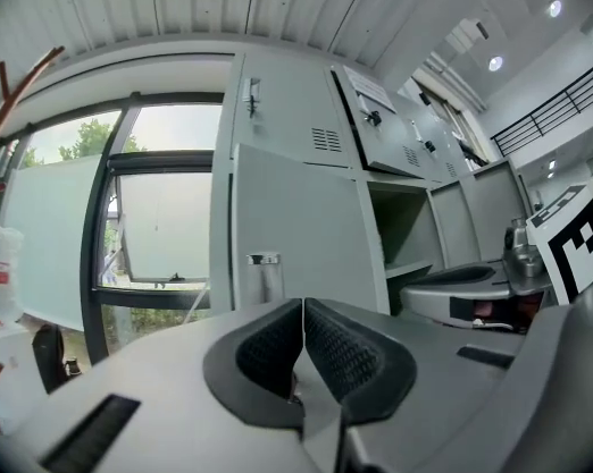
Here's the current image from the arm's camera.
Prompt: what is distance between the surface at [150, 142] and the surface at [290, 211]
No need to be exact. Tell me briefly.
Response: Around 147 centimetres, point to point.

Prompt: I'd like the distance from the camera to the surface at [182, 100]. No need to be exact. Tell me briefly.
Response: Close to 104 centimetres.

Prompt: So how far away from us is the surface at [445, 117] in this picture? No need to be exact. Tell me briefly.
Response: Depth: 292 centimetres.

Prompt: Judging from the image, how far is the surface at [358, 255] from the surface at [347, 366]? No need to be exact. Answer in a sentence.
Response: I'd say 25 centimetres.

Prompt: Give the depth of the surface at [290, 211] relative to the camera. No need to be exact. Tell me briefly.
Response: Looks like 23 centimetres.

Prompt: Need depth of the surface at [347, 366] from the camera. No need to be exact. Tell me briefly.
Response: Estimated at 7 centimetres.

